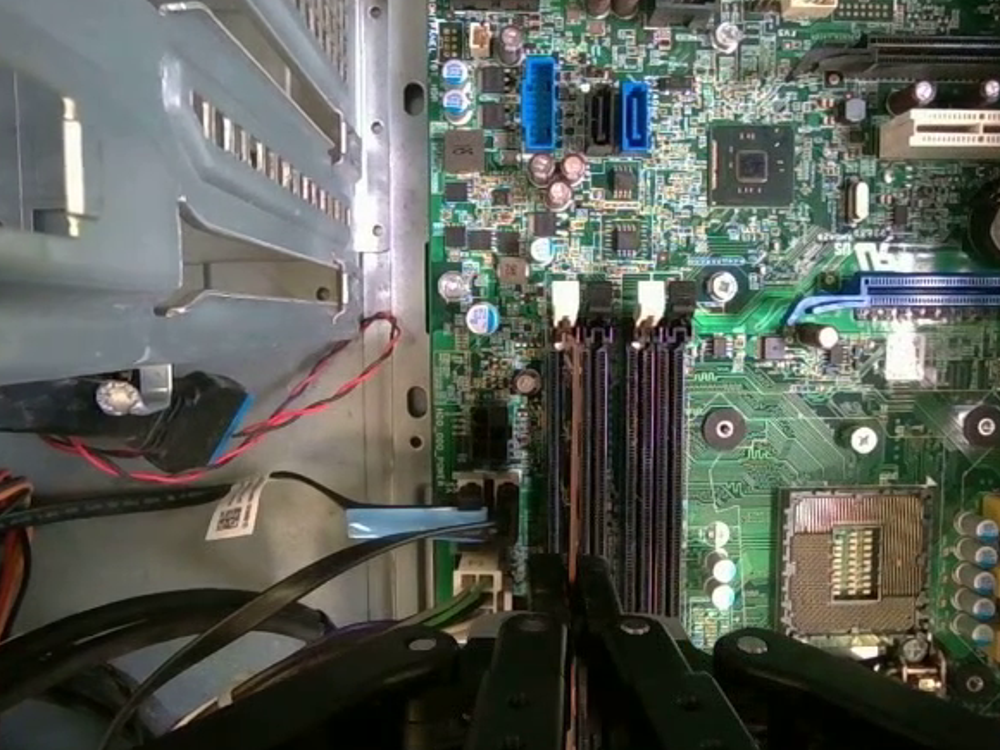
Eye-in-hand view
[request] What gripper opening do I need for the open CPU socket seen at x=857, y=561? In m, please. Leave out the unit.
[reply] 0.041
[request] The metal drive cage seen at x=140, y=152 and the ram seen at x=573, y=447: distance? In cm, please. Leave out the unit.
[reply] 12.6
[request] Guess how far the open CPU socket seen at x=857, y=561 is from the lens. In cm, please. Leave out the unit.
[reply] 19.1
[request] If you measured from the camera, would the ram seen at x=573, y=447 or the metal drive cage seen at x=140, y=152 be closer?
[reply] metal drive cage
